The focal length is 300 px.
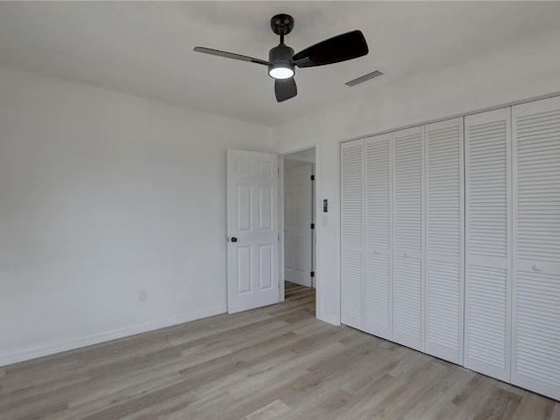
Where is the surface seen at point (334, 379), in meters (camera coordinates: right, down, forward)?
(0.43, 1.33, 2.37)

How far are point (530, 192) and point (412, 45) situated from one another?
1.38 meters

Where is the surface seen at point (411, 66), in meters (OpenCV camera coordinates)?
(1.13, -1.24, 2.61)

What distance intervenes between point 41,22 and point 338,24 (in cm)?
195

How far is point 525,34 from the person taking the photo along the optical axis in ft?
7.07

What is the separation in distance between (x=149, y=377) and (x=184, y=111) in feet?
9.13

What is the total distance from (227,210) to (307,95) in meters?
1.69

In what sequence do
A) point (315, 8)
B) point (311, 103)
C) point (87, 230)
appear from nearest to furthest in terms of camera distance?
point (315, 8) → point (87, 230) → point (311, 103)

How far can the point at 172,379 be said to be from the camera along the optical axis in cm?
234

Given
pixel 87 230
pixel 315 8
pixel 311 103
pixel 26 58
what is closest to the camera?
pixel 315 8

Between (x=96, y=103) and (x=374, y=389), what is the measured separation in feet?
11.7

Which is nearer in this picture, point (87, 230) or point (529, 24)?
point (529, 24)

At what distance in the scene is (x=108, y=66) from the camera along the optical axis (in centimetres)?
250

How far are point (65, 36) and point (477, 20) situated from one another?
2.81 meters

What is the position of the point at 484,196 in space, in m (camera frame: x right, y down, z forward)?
(1.63, -0.11, 2.44)

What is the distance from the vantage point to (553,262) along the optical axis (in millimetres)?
2133

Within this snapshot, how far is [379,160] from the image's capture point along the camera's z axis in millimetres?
3127

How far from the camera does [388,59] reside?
8.17 feet

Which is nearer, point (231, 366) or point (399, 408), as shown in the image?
point (399, 408)

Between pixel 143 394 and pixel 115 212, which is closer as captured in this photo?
pixel 143 394

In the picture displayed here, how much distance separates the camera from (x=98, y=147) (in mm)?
2956

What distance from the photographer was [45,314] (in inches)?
105

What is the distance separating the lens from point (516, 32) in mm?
2124
